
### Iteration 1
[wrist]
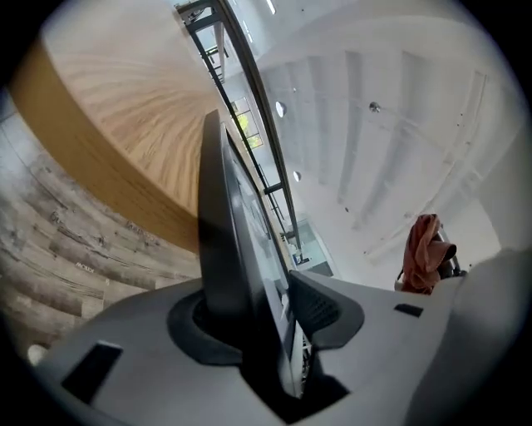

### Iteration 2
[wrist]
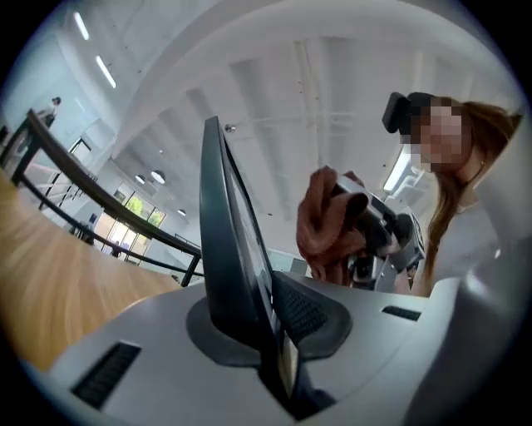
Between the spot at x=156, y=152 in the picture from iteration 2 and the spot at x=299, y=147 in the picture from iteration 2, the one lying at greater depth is the spot at x=156, y=152 in the picture from iteration 2.
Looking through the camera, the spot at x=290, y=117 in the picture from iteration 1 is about 5.6 m away.
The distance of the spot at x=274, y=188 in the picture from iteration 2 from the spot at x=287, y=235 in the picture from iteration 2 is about 2.9 m.
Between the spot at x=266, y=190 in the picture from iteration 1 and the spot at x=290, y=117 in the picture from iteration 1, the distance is 6.4 m.
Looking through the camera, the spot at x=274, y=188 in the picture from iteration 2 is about 4.4 m away.
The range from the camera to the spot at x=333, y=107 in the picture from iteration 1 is 3.1 m.
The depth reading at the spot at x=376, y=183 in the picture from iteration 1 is 2.9 m.
